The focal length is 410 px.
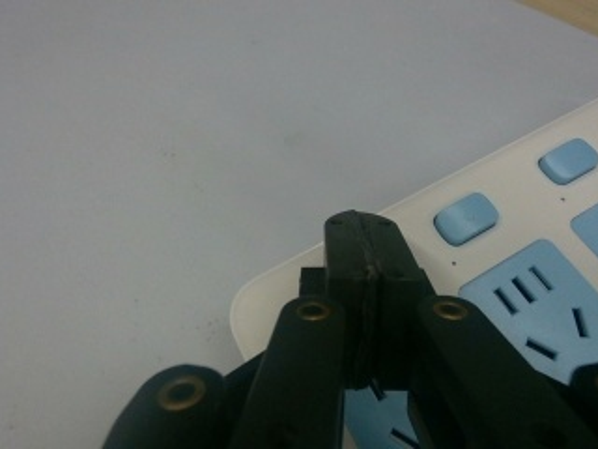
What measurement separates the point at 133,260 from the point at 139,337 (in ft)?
0.09

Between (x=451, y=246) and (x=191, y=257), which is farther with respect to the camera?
(x=191, y=257)

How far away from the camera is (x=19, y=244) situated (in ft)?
0.51

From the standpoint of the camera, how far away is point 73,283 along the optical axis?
147 mm

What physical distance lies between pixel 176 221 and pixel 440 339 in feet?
0.39

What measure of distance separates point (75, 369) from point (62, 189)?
72 mm

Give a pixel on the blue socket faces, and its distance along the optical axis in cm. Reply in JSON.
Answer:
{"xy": [548, 311], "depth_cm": 10.3}

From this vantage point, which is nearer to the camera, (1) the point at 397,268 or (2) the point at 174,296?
(1) the point at 397,268

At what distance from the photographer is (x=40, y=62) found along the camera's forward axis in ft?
0.66

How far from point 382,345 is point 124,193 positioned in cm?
12.7

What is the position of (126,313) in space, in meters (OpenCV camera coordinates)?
(-0.058, 0.030, 0.141)

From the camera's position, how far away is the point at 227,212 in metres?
0.16

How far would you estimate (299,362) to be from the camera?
0.06 metres

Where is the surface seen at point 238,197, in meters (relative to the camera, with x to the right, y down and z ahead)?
(-0.023, -0.011, 0.160)

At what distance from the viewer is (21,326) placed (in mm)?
141

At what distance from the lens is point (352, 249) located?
0.09 meters

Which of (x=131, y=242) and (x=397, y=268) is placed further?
(x=131, y=242)

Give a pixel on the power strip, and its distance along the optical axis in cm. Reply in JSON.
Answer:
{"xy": [582, 188], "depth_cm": 11.9}

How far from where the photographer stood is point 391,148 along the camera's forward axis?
0.546ft

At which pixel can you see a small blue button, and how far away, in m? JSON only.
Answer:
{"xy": [466, 219], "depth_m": 0.114}
